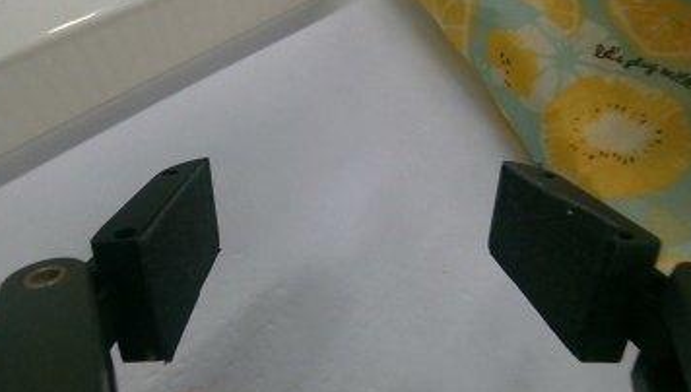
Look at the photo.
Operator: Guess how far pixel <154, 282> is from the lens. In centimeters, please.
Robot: Approximately 7.2cm.
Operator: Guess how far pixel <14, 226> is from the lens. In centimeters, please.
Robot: Approximately 14.4cm.
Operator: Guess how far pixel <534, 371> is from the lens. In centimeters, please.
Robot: Approximately 13.4cm.
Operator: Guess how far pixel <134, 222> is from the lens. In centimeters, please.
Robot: Approximately 7.3cm.
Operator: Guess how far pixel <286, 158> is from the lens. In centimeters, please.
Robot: Approximately 17.0cm.
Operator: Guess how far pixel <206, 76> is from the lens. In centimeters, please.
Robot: Approximately 19.0cm.
